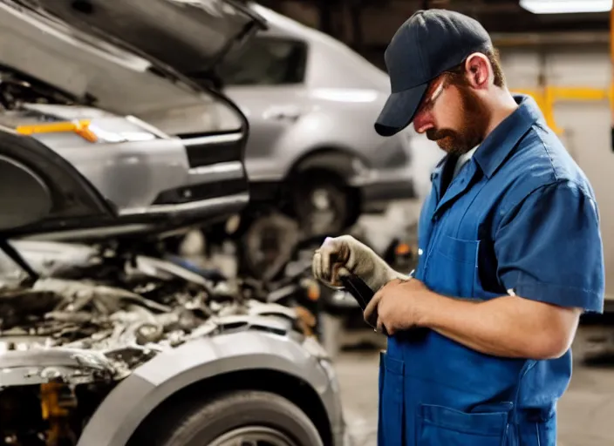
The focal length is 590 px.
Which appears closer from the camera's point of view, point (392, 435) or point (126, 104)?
point (392, 435)

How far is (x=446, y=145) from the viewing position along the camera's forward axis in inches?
48.9

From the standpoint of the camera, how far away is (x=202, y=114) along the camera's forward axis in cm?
224

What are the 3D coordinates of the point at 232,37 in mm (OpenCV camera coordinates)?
(-289, -717, 2295)

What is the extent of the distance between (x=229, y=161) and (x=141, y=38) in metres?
0.55

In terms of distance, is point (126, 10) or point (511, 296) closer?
point (511, 296)

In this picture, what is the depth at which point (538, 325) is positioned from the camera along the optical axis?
1.04 meters

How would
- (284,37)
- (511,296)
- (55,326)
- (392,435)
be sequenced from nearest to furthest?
(511,296), (392,435), (55,326), (284,37)

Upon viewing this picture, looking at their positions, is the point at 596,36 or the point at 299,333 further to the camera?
the point at 596,36

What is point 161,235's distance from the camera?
2.32 meters

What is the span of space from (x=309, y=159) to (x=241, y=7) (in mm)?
684

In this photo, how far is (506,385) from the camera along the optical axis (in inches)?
45.7

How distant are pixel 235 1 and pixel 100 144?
0.76 meters

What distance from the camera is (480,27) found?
1.21 meters

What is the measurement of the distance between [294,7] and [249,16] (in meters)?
0.27

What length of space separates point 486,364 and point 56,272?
174 cm

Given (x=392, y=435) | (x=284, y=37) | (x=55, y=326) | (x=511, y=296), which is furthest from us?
(x=284, y=37)

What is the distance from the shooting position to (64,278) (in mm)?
2311

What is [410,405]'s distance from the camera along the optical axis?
1.29m

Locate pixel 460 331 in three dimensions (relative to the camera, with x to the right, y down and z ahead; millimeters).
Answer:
(292, 206, 1123)

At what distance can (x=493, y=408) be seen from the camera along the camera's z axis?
1166mm

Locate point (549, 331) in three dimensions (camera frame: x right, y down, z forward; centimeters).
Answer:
(43, 19, 104)

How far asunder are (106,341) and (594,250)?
1.47 m
